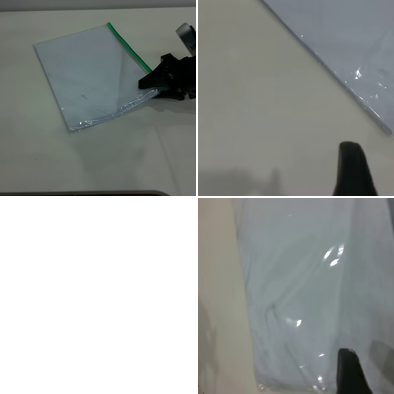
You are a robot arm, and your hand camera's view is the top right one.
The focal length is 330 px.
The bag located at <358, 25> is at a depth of 20.2 inches.
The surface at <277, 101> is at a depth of 18.4 inches.
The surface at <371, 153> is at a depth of 18.8 inches.
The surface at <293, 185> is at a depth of 17.7 inches.
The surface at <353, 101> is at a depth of 19.2 inches.
